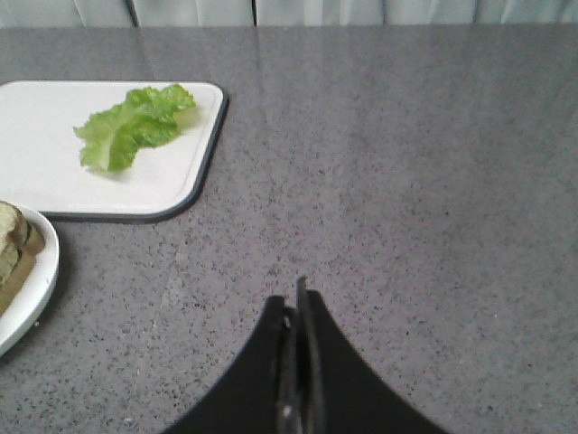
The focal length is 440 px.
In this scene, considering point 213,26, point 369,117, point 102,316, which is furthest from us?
point 213,26

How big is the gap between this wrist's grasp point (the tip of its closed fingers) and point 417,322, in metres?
0.236

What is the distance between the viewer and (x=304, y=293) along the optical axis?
0.362 ft

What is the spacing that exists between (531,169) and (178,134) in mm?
367

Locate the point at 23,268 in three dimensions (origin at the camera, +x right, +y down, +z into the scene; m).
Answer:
(-0.210, 0.049, 0.359)

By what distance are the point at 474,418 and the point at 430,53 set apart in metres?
0.492

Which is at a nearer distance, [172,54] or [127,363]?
[127,363]

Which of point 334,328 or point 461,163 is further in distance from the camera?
point 461,163

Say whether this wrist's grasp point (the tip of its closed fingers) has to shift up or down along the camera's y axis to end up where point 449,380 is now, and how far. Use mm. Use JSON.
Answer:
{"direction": "down", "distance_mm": 83}

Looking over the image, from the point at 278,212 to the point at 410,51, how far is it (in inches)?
14.22

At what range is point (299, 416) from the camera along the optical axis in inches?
4.15

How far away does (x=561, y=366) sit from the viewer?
0.986ft

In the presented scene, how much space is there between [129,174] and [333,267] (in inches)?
8.99

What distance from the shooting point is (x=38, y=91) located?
1.870ft

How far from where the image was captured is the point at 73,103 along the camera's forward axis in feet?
1.791

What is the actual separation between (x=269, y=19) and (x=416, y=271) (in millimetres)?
507

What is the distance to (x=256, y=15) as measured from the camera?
2.306ft

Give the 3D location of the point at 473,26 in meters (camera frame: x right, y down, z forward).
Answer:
(0.284, -0.272, 0.679)

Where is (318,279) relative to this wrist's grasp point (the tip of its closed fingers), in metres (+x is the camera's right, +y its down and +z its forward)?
(0.023, 0.027, 0.240)

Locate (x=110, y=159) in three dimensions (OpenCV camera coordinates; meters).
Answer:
(-0.172, -0.046, 0.439)

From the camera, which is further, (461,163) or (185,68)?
(185,68)

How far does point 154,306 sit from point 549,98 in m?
0.500

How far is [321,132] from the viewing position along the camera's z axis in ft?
1.636

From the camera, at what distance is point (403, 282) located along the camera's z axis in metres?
0.352

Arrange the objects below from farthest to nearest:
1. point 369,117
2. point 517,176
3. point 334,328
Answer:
point 369,117
point 517,176
point 334,328

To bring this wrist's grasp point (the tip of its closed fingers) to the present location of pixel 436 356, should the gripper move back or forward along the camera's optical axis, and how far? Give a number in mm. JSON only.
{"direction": "forward", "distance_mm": 192}

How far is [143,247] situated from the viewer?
0.387 meters
